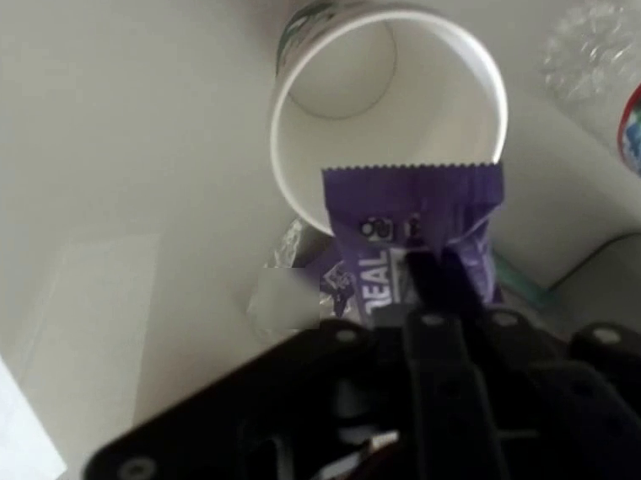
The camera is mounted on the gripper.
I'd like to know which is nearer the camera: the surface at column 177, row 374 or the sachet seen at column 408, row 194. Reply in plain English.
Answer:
In the depth comparison of the surface at column 177, row 374 and the sachet seen at column 408, row 194, the closer one is the sachet seen at column 408, row 194.
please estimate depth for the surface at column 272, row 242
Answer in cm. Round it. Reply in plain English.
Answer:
Along the camera's viewing axis, the surface at column 272, row 242 is 38 cm out.
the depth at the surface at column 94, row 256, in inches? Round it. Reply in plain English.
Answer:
The depth of the surface at column 94, row 256 is 15 in.
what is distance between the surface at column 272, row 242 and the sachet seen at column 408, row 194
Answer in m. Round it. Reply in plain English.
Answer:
Between the surface at column 272, row 242 and the sachet seen at column 408, row 194, the distance is 0.23 m.
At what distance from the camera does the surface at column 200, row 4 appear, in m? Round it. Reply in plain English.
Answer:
The camera sees the surface at column 200, row 4 at a depth of 0.31 m.
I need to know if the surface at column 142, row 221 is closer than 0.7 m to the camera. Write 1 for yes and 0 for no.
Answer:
1
